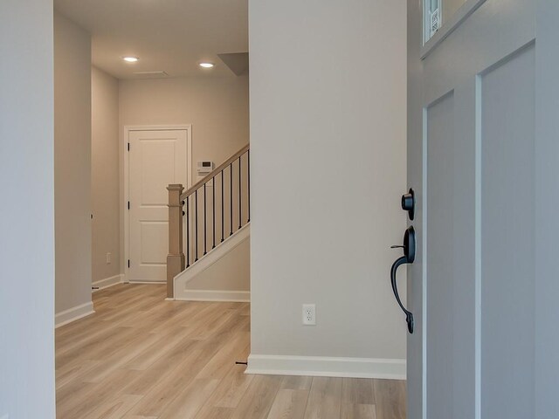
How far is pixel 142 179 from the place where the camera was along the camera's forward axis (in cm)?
666

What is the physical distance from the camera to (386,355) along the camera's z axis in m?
2.95

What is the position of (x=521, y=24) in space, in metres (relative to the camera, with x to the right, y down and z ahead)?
(0.28, -0.22, 0.58)

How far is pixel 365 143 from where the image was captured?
2934 millimetres

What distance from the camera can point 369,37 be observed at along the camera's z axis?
2924 mm

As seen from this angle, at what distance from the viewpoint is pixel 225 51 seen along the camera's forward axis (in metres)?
5.39

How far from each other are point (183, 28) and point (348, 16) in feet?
7.45

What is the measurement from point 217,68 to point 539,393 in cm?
599

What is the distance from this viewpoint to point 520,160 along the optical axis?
1.95 ft

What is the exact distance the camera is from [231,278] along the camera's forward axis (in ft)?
17.6

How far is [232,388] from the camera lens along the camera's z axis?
275 cm

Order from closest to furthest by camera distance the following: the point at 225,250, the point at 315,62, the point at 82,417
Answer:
the point at 82,417 < the point at 315,62 < the point at 225,250

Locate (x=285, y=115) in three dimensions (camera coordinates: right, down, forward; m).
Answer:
(0.03, -0.57, 2.98)

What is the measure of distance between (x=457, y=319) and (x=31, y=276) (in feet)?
5.10

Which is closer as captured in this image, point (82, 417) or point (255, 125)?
point (82, 417)

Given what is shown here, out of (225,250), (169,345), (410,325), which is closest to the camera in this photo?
(410,325)

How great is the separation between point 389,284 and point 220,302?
8.92 feet

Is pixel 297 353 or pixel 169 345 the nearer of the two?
pixel 297 353

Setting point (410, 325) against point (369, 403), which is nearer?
point (410, 325)

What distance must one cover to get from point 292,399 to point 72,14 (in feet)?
12.3

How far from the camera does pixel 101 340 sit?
12.3 ft

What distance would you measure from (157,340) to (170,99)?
376 centimetres

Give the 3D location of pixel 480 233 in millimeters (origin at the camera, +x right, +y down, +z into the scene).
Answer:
(294, 35, 714)
